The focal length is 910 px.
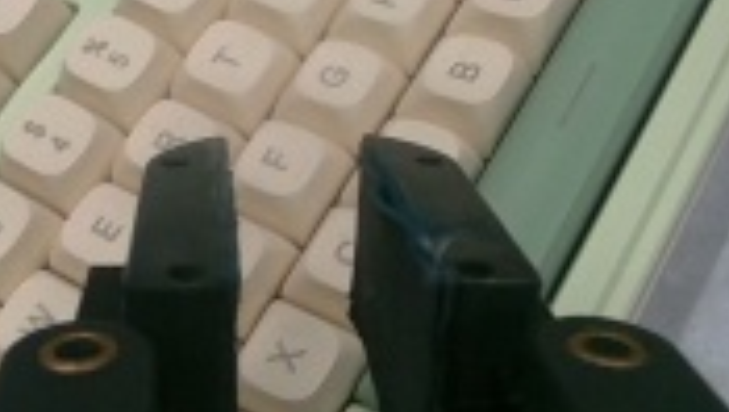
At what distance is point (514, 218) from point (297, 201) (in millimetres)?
34

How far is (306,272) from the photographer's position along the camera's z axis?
0.139 meters

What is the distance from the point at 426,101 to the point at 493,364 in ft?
0.252

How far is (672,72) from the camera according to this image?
0.540 feet

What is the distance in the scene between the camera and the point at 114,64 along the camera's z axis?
0.157m

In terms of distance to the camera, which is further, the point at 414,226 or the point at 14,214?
the point at 14,214

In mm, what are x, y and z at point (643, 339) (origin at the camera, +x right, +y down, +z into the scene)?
(24, 12, 83)

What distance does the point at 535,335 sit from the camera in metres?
0.083

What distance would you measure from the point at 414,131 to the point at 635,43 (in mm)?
39

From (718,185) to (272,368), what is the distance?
0.092m

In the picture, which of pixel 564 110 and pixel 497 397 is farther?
pixel 564 110

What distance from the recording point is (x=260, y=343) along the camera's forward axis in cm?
13.3

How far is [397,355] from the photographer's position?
93 millimetres

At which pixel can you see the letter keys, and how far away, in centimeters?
[281,172], 14.8 centimeters

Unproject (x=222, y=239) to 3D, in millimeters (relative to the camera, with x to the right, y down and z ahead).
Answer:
(-14, 3, 87)

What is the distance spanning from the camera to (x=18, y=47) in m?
0.163

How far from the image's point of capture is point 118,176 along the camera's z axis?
152 mm

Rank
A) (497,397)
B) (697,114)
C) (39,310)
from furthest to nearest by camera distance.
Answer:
(697,114)
(39,310)
(497,397)
